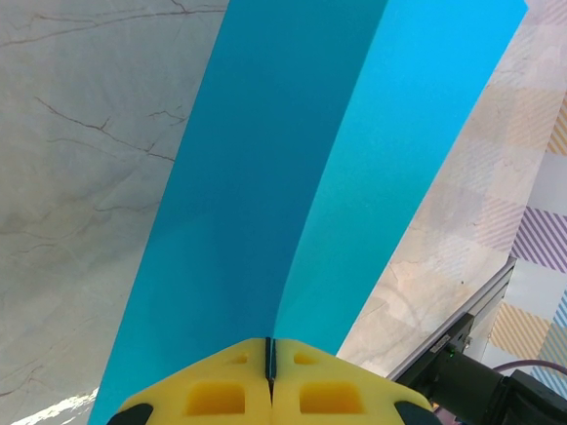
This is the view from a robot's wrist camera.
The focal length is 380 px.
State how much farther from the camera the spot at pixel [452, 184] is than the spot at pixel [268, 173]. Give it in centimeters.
around 20.1 cm
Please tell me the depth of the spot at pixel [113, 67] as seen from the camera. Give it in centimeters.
around 9.4 cm
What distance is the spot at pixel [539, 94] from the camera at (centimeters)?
around 41.1 cm
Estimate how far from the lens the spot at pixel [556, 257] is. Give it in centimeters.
around 60.7 cm
